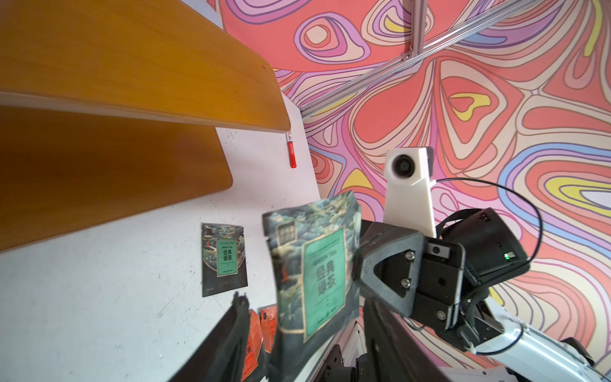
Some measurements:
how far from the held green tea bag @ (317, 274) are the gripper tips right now 16 millimeters away.
